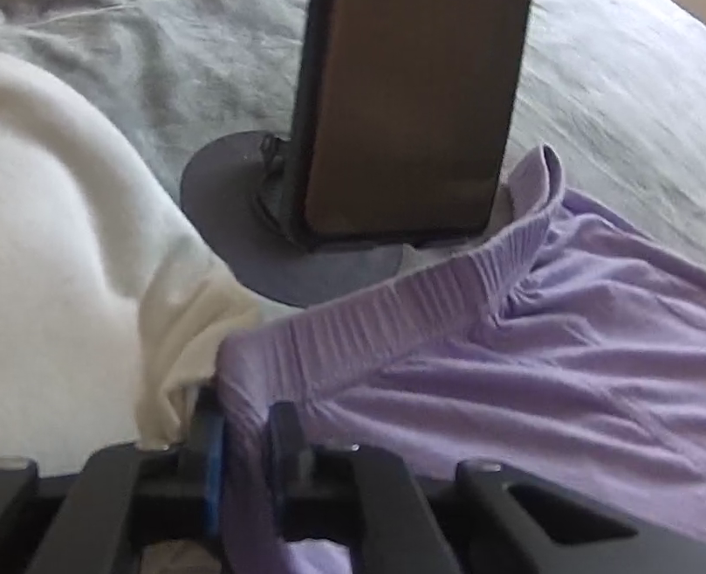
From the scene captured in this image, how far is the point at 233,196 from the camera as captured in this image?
9.17 inches

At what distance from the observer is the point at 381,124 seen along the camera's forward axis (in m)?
0.170

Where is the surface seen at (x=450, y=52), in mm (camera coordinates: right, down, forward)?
(29, -64, 173)

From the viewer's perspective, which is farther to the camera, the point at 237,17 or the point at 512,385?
the point at 237,17

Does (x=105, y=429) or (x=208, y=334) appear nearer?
(x=105, y=429)

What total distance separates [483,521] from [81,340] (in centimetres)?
9.2

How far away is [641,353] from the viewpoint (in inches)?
9.78

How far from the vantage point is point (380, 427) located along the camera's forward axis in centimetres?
17.3

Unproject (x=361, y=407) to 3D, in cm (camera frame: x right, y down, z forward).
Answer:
(0.3, 3.3, 17.6)

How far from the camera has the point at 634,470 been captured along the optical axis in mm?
209

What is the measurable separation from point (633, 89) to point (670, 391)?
39.1 cm

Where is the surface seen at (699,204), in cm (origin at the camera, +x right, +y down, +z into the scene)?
(25.3, -5.5, 42.2)

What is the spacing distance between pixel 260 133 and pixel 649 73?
540mm

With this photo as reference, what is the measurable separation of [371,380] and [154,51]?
0.178 meters

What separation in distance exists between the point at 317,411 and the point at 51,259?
77 mm

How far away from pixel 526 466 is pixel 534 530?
0.112 meters

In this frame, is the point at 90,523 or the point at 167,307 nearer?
the point at 90,523

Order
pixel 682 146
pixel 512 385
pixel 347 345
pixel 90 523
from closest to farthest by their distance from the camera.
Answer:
pixel 90 523
pixel 347 345
pixel 512 385
pixel 682 146

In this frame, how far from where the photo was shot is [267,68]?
291 millimetres

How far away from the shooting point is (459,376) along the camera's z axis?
0.191 metres

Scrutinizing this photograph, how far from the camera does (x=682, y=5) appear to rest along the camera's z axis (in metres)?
2.063

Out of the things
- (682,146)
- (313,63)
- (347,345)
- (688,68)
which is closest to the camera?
(313,63)

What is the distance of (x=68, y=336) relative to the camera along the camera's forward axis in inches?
5.05
